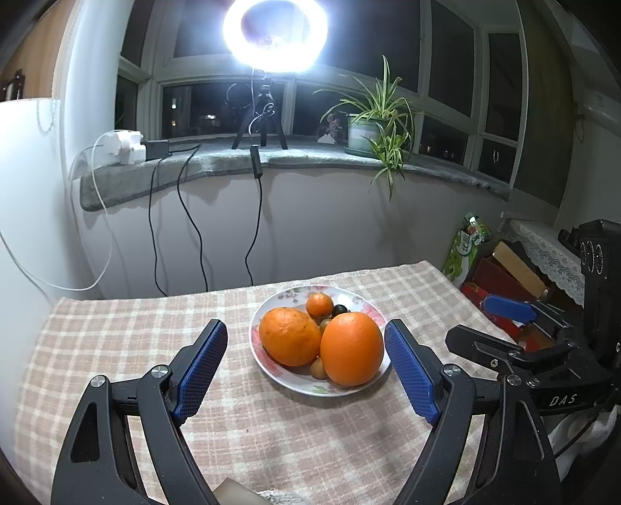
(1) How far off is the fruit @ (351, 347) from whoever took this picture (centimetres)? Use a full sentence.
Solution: From the viewpoint of this photo, the fruit @ (351, 347) is 20.6 cm away.
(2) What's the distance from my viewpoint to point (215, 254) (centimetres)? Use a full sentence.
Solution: Relative to the camera, point (215, 254) sits at a depth of 53.7 cm.
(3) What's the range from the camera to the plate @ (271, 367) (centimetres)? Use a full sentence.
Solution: The scene depth at the plate @ (271, 367) is 23.7 cm.
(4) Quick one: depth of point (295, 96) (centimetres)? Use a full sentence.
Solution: From the viewpoint of this photo, point (295, 96) is 102.9 cm away.
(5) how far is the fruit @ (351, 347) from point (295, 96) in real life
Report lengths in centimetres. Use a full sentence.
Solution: A string stretched from point (295, 96) to the fruit @ (351, 347) would measure 123.8 cm.
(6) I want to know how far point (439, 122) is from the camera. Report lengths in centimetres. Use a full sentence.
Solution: Along the camera's viewing axis, point (439, 122) is 134.2 cm out.
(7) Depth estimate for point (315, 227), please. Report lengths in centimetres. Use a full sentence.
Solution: Relative to the camera, point (315, 227) sits at a depth of 58.7 cm.
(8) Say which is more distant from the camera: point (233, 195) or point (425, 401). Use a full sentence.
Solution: Of the pair point (233, 195) and point (425, 401), the one farther out is point (233, 195).
